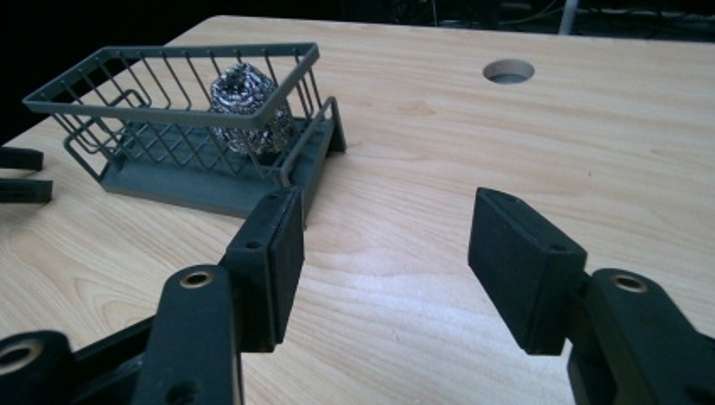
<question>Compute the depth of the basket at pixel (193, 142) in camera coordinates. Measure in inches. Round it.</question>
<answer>13</answer>
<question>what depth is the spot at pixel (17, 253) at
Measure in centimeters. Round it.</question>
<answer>33</answer>
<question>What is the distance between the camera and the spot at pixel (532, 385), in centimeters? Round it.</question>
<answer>19</answer>
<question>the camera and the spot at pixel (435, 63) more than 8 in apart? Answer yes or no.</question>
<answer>Yes</answer>
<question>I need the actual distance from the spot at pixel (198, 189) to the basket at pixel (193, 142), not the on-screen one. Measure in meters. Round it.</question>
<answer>0.05</answer>
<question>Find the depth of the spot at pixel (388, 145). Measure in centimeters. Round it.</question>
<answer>33</answer>
